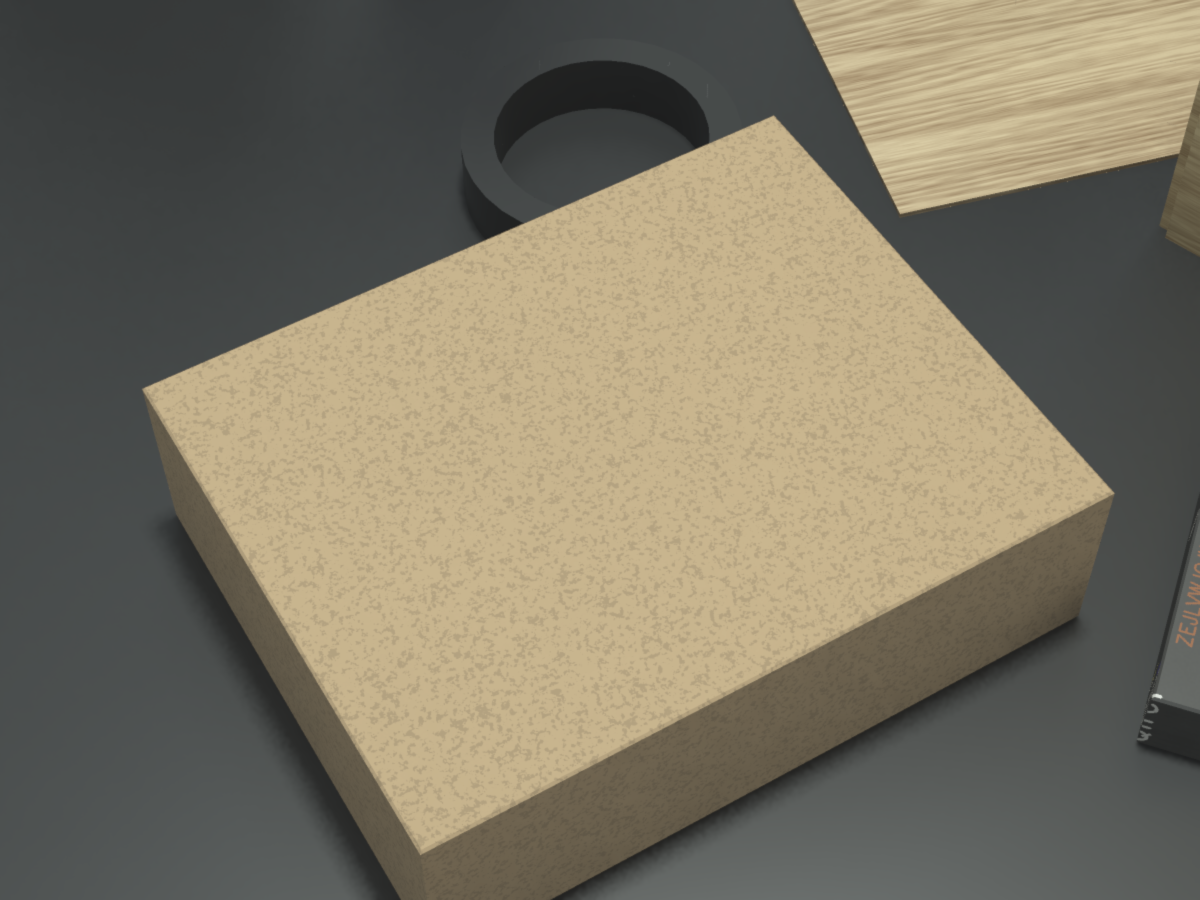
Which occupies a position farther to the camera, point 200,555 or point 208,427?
point 200,555

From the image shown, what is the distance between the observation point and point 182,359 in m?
0.765

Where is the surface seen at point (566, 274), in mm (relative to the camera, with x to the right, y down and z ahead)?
(-10, -54, 699)

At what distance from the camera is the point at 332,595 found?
0.628 meters

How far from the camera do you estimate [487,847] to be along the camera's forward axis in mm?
597

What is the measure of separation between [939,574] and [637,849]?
0.386 feet

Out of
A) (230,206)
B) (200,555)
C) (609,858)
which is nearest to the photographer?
(609,858)

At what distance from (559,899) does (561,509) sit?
111 mm

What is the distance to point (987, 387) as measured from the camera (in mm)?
670

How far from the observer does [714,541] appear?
0.638 meters

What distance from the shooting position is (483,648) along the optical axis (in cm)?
61.7

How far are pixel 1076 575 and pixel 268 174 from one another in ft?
1.078

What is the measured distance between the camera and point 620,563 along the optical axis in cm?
63.3

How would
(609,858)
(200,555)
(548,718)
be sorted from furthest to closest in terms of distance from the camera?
(200,555)
(609,858)
(548,718)

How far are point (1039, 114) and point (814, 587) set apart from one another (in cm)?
27.8

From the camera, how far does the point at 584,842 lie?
0.627 meters

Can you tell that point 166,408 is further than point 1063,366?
No

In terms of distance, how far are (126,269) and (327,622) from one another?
0.220 m

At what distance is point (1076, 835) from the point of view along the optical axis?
25.74 inches

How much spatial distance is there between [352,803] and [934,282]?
281 millimetres

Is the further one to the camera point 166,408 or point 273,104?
point 273,104

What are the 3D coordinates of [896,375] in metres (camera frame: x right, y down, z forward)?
(0.089, -0.022, 0.674)

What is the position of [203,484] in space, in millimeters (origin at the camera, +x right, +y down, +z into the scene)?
(-114, 10, 651)
